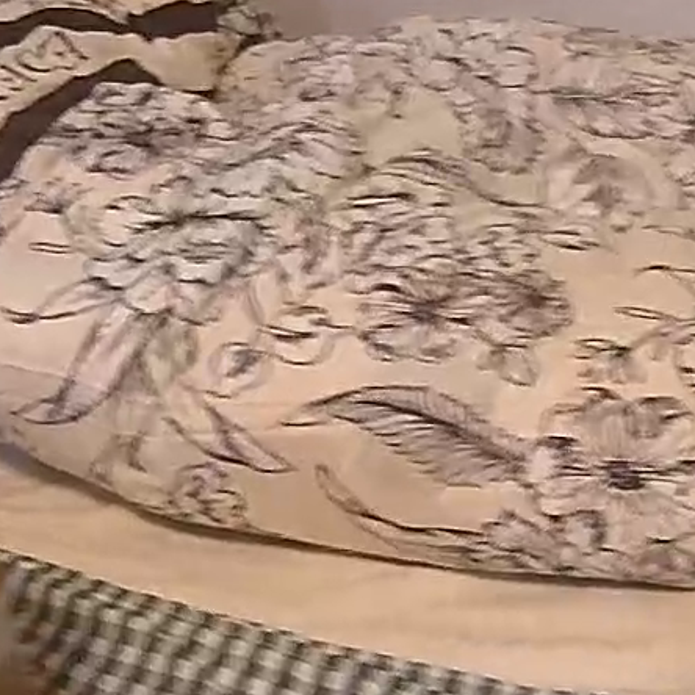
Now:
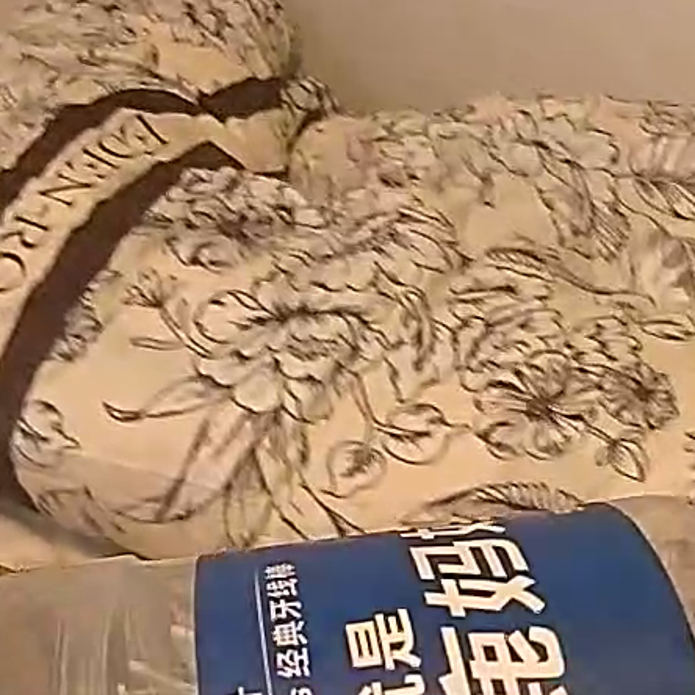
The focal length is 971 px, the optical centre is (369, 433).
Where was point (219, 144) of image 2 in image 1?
[139, 61]
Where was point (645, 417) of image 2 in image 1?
[537, 323]
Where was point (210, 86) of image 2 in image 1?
[140, 8]
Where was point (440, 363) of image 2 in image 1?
[329, 267]
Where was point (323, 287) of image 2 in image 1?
[221, 193]
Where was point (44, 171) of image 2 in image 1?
out of view
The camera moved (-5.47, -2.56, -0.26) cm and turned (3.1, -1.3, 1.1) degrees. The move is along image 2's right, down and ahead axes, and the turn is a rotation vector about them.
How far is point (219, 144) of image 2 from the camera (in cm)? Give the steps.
Match in image 1: (139, 61)
Lens distortion: too large to triangulate
Depth by eye ≈ 77.1 cm
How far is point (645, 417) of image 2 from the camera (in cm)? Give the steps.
Match in image 1: (537, 323)
Lens distortion: too large to triangulate
Depth by eye ≈ 54.8 cm
